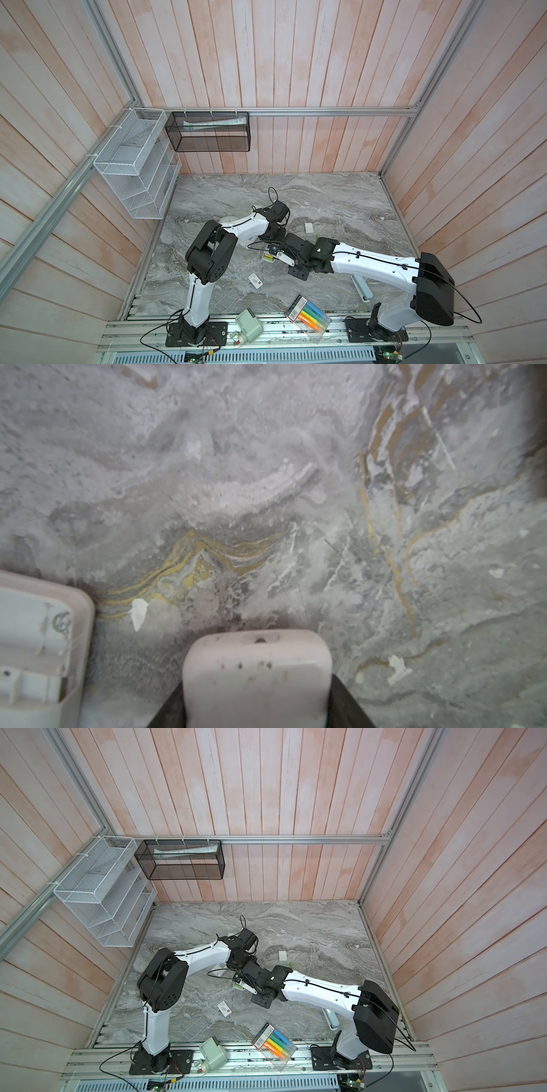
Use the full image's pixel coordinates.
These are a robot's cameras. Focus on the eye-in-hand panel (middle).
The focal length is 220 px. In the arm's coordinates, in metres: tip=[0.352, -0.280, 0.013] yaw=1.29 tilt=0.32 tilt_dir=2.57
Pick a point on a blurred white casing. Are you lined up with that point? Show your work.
Blurred white casing: at (6, 649)
Going straight down, the gripper lands at: (255, 691)
Gap right in the picture: about -0.088 m
Gap up in the picture: about 0.025 m
Picture right, in the arm's axes = (cos(yaw), sin(yaw)) = (cos(1.29), sin(1.29)) = (0.277, 0.961)
Picture up, in the arm's axes = (-sin(yaw), cos(yaw)) = (-0.961, 0.277)
Move = gap right * picture right + gap up * picture up = -0.088 * (0.277, 0.961) + 0.025 * (-0.961, 0.277) = (-0.048, -0.078) m
New position = tip + move = (0.352, -0.280) + (-0.048, -0.078) = (0.304, -0.358) m
Length of the move = sqrt((-0.048)^2 + (-0.078)^2) = 0.092 m
Lined up (within 0.02 m)? 0.092 >= 0.02, so no
